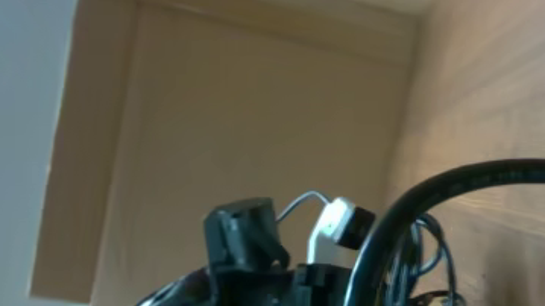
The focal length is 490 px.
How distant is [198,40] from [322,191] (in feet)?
1.426

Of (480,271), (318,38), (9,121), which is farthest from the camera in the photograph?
(9,121)

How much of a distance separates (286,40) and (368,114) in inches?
9.61

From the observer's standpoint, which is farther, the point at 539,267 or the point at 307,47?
the point at 307,47

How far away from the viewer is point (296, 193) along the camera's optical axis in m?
1.097

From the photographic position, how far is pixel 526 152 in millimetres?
395

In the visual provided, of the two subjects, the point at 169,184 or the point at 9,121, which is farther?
the point at 9,121

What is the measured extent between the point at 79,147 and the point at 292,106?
1.592ft

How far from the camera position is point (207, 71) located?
113.2 cm

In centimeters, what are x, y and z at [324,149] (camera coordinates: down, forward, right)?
(-0.8, 108.8, 11.7)

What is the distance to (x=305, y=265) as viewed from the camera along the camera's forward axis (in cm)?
42.4

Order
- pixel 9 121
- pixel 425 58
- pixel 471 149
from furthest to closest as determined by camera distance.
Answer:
1. pixel 9 121
2. pixel 425 58
3. pixel 471 149

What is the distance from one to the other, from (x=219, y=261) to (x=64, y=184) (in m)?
0.801

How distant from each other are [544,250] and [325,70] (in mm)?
805

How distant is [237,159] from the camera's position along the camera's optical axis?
3.669 feet

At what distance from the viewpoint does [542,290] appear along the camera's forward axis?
31.9cm

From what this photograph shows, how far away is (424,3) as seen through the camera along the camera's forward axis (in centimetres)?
98.5

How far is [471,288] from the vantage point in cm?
45.0

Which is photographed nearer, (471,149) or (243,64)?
(471,149)

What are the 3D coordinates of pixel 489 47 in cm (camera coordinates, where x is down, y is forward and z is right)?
(-12.5, 55.2, 25.6)

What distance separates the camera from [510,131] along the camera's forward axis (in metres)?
0.434

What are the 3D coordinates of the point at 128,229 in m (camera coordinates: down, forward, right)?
(0.173, 1.162, -0.316)

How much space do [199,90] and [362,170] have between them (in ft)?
1.319
